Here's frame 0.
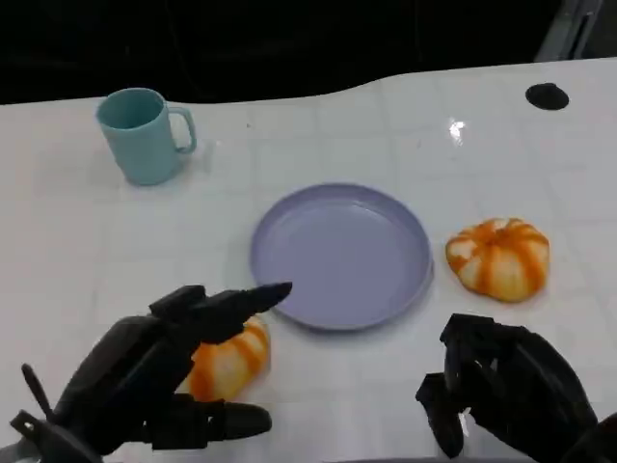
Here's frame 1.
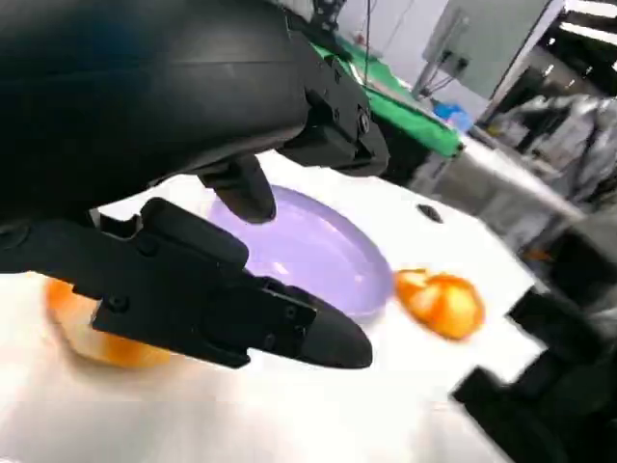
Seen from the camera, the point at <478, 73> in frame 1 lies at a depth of 54 inches.
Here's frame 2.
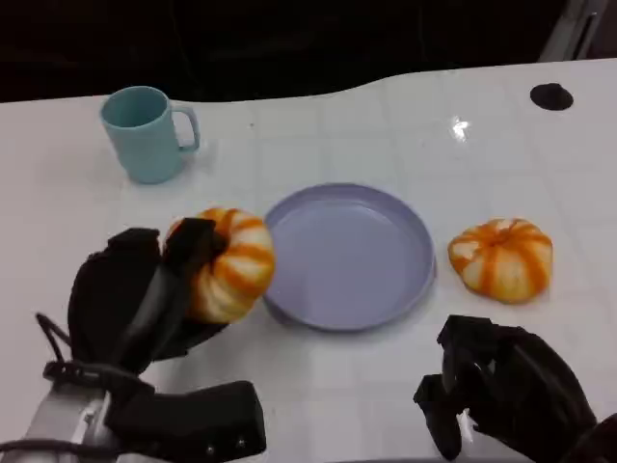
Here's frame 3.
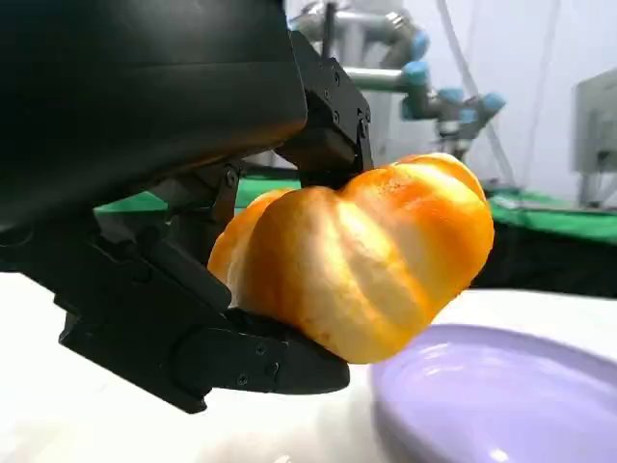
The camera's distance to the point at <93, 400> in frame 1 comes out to 8 inches.
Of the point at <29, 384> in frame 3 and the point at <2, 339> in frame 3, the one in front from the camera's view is the point at <29, 384> in frame 3.
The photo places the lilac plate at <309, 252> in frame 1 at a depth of 16 inches.
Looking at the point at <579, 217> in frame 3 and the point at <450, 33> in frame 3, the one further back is the point at <450, 33> in frame 3.
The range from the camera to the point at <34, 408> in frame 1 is 7 inches.
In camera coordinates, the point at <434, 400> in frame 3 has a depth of 10 inches.
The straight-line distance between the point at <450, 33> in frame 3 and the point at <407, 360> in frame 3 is 66 inches.
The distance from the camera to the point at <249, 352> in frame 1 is 11 inches.
